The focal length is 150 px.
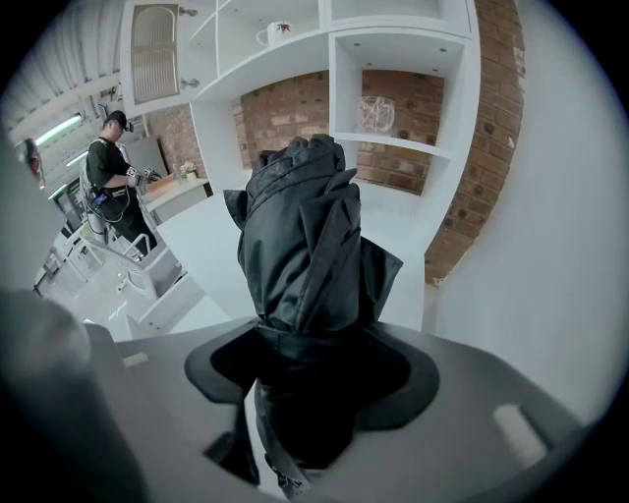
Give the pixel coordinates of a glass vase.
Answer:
(374, 113)

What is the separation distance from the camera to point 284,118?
63.0 cm

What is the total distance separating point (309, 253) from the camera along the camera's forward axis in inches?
3.24

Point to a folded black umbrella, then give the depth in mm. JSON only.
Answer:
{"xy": [306, 237], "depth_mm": 83}

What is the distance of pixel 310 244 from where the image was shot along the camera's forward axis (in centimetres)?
8.1

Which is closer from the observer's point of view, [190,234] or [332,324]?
[332,324]

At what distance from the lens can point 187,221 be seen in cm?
57.1

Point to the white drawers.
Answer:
(157, 285)

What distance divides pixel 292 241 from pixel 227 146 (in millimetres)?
985

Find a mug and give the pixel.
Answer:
(274, 34)

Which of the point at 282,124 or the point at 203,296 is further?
the point at 282,124

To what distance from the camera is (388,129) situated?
1.024ft

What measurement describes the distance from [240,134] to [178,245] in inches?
33.46

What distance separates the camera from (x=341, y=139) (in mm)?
335

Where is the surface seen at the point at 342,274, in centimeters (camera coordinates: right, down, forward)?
(1.9, 1.5, 8.4)

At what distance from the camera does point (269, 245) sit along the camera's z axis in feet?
0.288

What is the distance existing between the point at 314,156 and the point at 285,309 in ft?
0.325

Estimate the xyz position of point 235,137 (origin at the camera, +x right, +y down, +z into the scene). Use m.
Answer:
(-0.446, -0.673, 0.725)

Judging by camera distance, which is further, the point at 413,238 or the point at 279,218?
the point at 413,238

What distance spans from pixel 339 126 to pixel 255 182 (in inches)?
15.27

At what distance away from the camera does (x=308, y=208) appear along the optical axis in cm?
8.1
